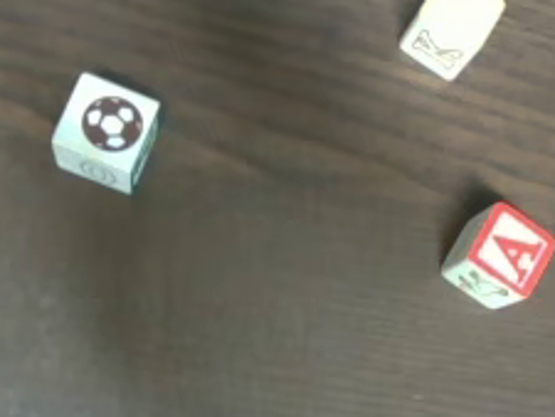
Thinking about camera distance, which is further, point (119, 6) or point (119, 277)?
point (119, 6)

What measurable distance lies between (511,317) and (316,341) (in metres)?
0.087

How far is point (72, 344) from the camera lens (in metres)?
0.303

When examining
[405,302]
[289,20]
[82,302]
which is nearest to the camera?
[82,302]

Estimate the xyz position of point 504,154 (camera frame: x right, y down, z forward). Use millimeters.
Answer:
(102, -24, 357)

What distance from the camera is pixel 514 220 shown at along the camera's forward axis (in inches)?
12.37

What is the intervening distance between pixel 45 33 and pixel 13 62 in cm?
1.8

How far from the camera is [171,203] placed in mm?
325

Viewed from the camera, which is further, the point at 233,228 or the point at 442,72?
the point at 442,72

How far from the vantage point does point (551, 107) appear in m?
0.368

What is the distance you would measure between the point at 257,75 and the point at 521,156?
0.404 feet

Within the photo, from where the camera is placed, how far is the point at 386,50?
1.182ft

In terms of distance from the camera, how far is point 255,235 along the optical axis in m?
0.327

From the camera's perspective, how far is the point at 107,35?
0.340 metres

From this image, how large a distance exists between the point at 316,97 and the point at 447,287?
9.8 centimetres

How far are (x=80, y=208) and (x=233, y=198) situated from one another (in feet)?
0.196

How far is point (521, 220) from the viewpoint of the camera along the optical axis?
315 mm

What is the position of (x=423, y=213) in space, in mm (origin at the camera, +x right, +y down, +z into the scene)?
(63, 2, 342)

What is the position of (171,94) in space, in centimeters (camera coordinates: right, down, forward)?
(-4.3, -4.6, 33.7)

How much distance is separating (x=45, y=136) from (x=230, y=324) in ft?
0.338

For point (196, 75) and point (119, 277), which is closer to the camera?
point (119, 277)

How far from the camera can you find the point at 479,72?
0.366 m

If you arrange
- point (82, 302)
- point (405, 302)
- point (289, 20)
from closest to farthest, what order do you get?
1. point (82, 302)
2. point (405, 302)
3. point (289, 20)
